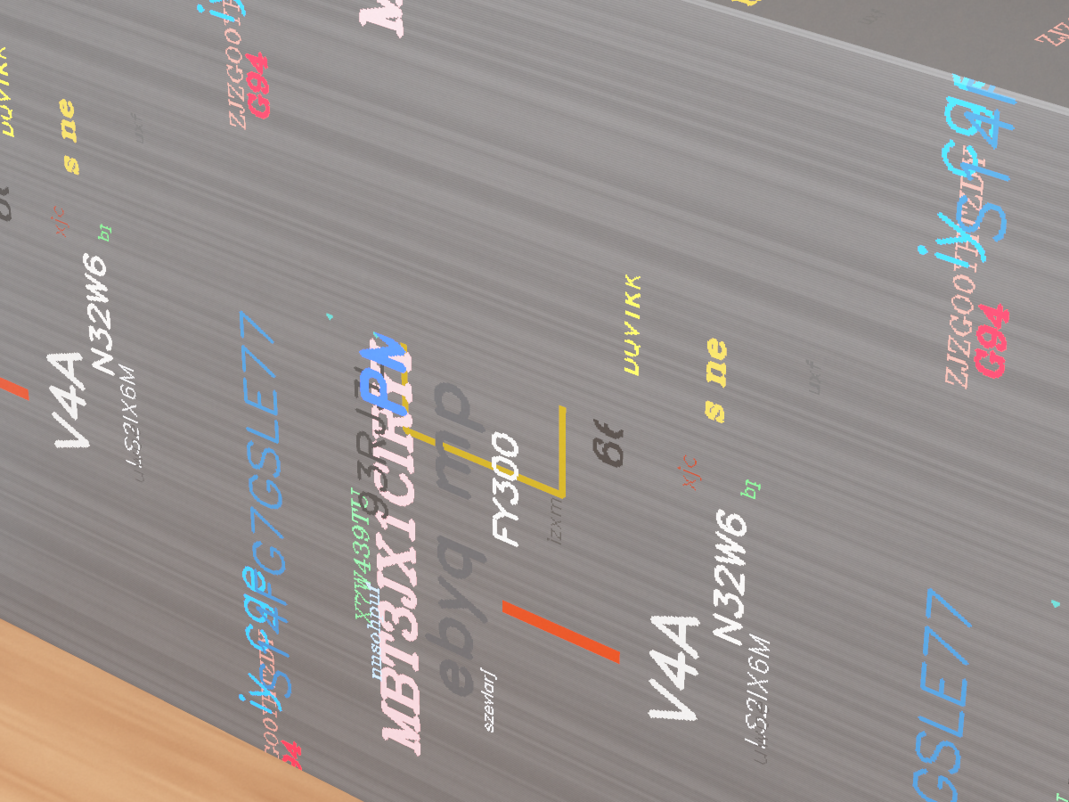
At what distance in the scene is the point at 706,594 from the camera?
20.72 inches

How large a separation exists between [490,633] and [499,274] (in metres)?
0.076

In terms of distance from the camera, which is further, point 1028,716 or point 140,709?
point 140,709

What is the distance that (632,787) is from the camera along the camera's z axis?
1.833 feet

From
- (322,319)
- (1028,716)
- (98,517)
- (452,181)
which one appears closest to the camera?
(1028,716)

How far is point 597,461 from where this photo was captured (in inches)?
20.86

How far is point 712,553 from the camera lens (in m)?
0.521

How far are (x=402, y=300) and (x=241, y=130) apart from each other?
0.043 meters

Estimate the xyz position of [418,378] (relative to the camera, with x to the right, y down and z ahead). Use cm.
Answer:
(-2.1, -0.4, 55.0)

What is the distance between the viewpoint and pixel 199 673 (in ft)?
2.062

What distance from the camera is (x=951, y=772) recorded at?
0.507m

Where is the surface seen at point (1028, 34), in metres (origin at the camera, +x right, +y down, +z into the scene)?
(0.074, -0.055, 0.463)

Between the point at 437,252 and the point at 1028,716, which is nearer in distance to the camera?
the point at 1028,716

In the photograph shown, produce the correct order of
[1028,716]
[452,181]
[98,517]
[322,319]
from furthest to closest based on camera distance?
[98,517], [322,319], [452,181], [1028,716]

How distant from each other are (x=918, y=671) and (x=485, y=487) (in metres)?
0.091

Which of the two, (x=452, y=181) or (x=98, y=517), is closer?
(x=452, y=181)

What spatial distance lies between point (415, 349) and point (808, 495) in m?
0.084

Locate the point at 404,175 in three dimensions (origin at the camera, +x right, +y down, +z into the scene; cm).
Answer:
(-2.2, -3.9, 53.1)

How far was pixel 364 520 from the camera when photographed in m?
0.576

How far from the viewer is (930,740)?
0.507 meters

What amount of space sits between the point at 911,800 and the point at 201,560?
166 mm

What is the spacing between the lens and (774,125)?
47.5cm

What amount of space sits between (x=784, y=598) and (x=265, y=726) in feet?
0.484
